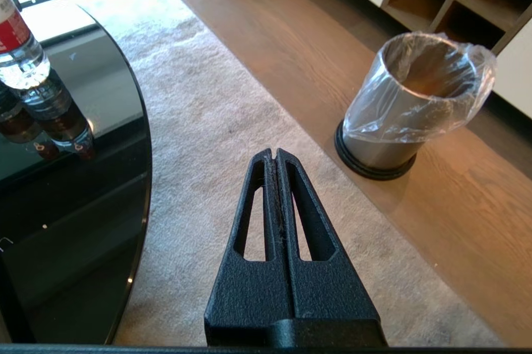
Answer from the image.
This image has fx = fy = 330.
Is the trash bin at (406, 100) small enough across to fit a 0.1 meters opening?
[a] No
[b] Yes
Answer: a
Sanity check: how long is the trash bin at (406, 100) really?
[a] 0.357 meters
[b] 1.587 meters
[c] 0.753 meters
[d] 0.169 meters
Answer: a
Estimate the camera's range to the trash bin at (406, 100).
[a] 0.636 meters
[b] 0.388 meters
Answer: a
